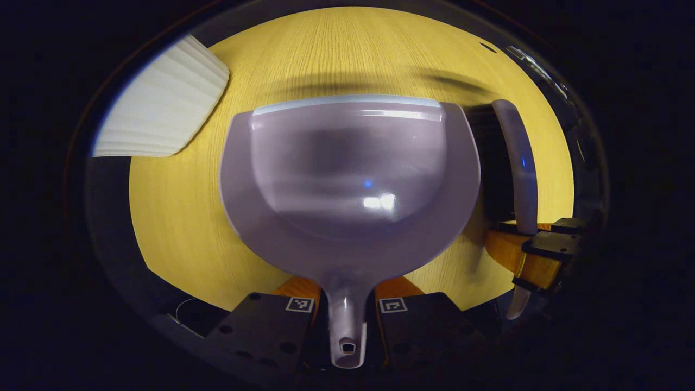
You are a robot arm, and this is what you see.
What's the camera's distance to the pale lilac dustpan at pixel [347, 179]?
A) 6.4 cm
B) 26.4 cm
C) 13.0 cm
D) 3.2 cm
C
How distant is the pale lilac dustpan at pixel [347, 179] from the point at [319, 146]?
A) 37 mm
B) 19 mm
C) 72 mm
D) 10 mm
A
